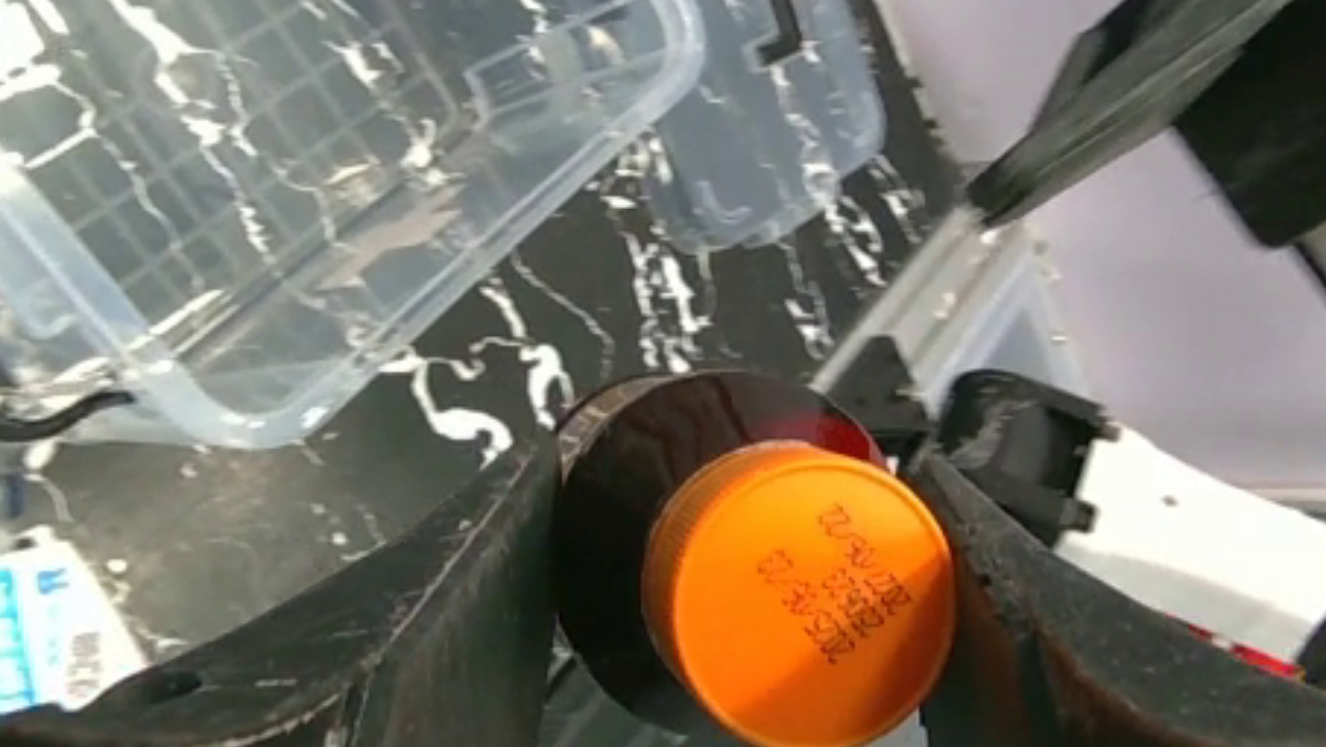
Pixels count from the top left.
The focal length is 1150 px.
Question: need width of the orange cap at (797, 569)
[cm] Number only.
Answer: 3.0

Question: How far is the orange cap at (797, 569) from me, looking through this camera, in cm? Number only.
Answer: 10.6

